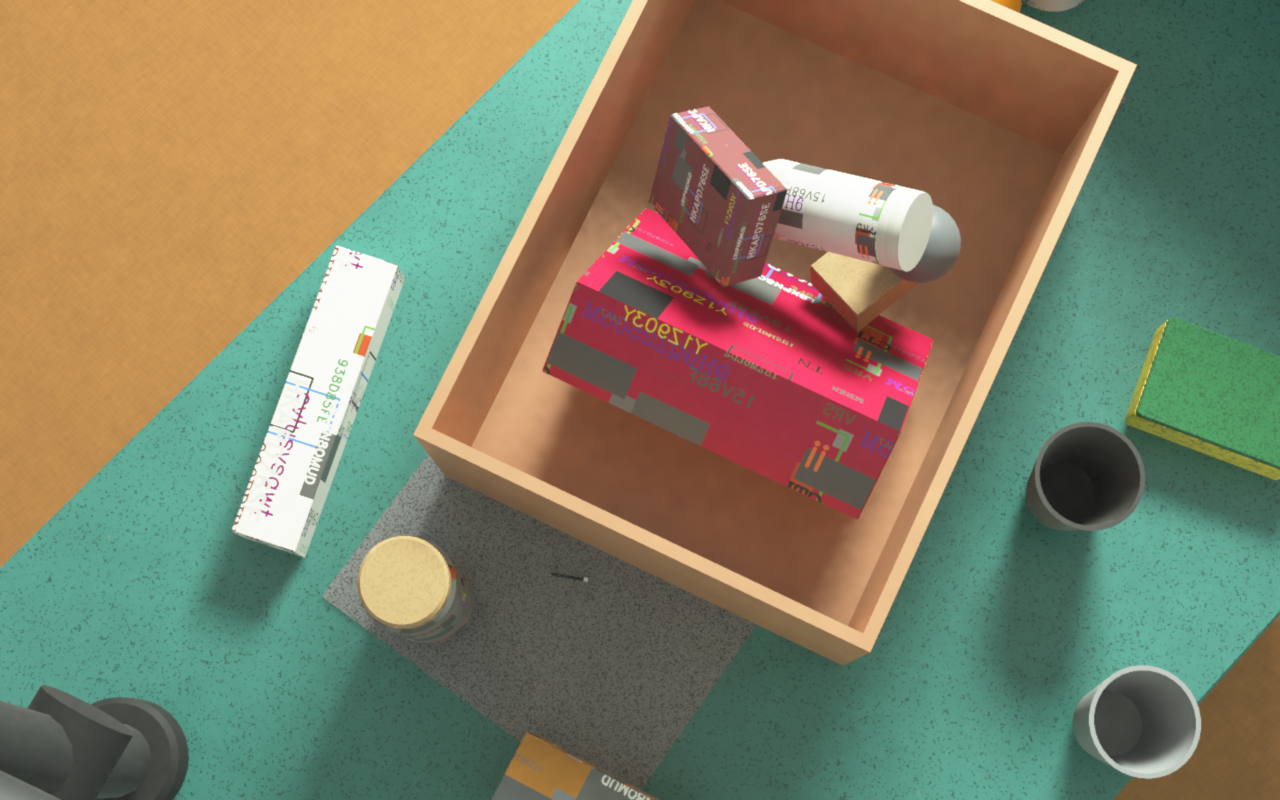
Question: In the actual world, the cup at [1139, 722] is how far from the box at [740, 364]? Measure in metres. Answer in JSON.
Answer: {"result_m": 0.38}

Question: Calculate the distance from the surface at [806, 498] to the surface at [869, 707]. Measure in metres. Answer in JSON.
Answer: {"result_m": 0.15}

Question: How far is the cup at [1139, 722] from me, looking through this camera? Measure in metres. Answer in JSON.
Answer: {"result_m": 1.27}

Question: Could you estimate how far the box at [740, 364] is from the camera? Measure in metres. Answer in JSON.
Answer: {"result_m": 1.15}

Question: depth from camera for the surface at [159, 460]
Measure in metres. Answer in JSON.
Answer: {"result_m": 1.32}

